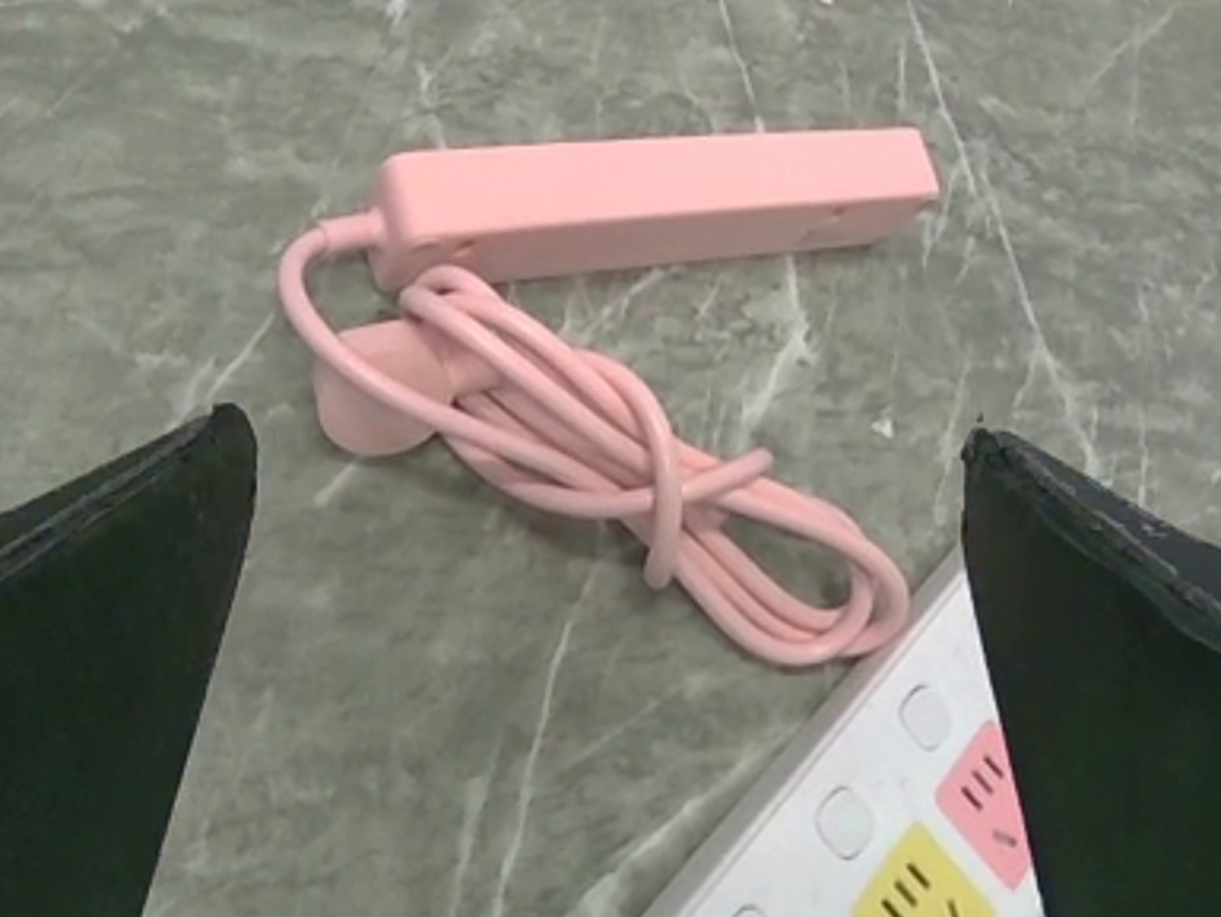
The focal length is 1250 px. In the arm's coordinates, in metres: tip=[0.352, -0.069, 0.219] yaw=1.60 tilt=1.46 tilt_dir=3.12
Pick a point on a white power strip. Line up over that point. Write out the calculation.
White power strip: at (857, 915)
Going straight down, the gripper lands at: (289, 773)
Offset right in the image ≈ 0.144 m
Offset up in the image ≈ -0.027 m
Image right, in the arm's axes = (cos(yaw), sin(yaw)) = (cos(1.60), sin(1.60)) = (-0.029, 1.000)
Image up, in the arm's axes = (-sin(yaw), cos(yaw)) = (-1.000, -0.029)
Move = offset right × image right + offset up × image up = 0.144 × (-0.029, 1.000) + (-0.027) × (-1.000, -0.029) = (0.023, 0.145) m
Goal = tip + move = (0.352, -0.069) + (0.023, 0.145) = (0.375, 0.076) m
Length of the move = √(0.023² + 0.145²) = 0.147 m
Already lined up (within 0.02 m)? 0.147 ≥ 0.02, so no
